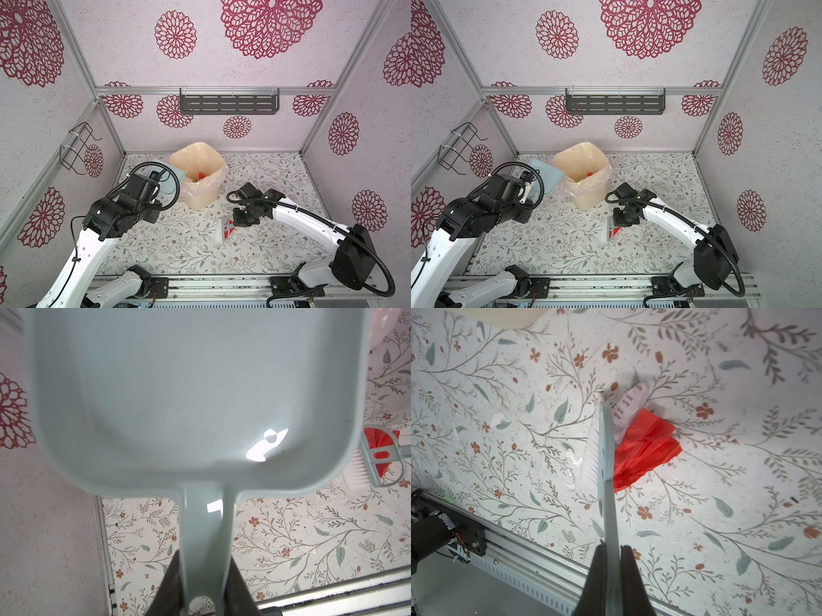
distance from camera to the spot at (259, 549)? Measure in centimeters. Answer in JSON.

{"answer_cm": 35}

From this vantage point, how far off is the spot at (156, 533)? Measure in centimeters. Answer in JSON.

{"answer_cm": 40}

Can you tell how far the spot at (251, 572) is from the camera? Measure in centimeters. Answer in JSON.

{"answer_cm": 35}

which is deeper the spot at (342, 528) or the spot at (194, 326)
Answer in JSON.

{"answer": "spot at (342, 528)"}

